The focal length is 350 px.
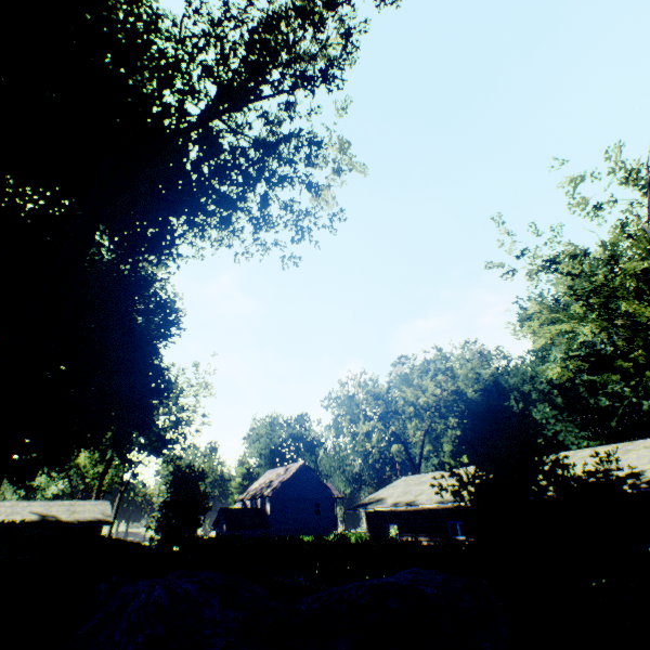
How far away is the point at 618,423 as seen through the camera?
4865 cm

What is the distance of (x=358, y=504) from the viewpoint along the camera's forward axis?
83.9 ft

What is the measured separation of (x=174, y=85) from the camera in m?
13.3

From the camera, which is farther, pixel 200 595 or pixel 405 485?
pixel 405 485

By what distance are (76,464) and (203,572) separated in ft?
263

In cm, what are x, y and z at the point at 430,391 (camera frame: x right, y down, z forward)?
(1355, 852, 4492)

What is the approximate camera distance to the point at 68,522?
100ft

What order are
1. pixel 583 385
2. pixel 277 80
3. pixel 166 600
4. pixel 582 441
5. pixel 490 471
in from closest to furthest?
pixel 166 600
pixel 490 471
pixel 277 80
pixel 583 385
pixel 582 441

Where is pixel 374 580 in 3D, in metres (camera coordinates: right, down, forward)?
(0.72, 3.76, 5.19)

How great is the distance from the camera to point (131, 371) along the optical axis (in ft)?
79.1

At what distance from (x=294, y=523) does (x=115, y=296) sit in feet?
126

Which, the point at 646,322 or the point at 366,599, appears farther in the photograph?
the point at 646,322

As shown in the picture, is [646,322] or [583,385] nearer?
[646,322]

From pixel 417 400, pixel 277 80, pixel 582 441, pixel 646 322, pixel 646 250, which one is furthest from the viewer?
pixel 582 441

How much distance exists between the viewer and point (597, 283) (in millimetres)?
24842

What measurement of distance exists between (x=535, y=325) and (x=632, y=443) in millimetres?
11504

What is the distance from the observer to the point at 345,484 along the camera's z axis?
265ft

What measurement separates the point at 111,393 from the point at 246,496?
31445 mm

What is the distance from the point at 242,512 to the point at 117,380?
30390 mm

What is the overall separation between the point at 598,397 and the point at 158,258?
55.5 meters

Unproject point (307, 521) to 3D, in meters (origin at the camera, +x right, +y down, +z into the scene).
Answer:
(-2.45, 26.60, 47.47)

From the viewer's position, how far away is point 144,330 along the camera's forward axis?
2682 cm

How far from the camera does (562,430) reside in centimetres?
5641
